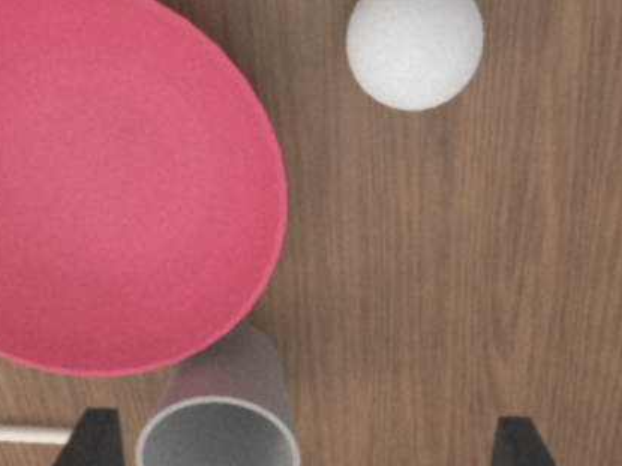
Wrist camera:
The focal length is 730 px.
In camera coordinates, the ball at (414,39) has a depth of 0.282 metres.
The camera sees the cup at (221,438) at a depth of 0.393 metres.
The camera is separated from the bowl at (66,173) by 0.357 metres.
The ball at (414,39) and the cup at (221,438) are 0.234 metres apart.
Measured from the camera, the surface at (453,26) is 0.284 metres away.
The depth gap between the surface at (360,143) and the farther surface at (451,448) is 0.084 metres.
